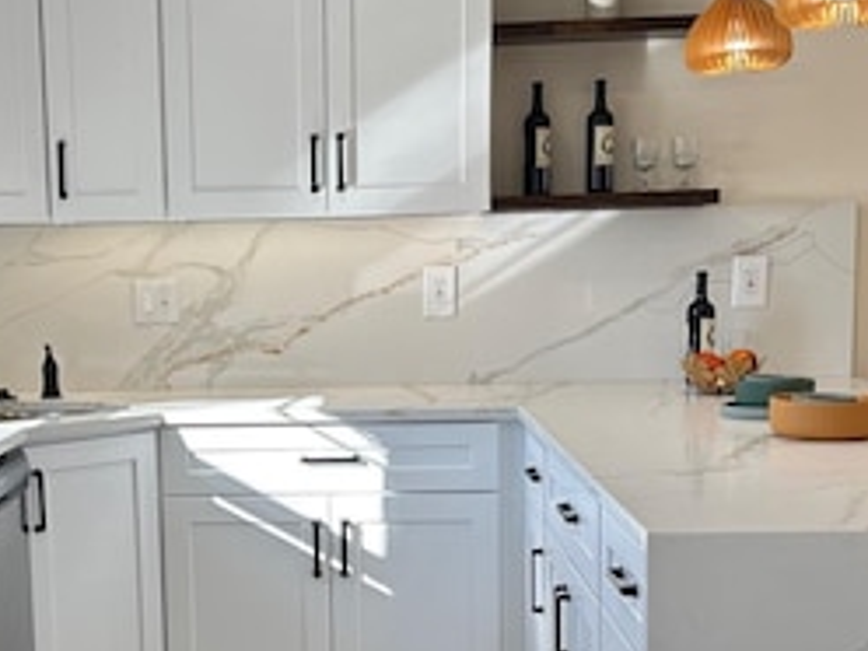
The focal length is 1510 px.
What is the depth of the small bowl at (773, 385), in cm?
327.4
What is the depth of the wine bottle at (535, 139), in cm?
403.1
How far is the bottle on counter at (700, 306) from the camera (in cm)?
406.2
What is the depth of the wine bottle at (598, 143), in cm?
401.6
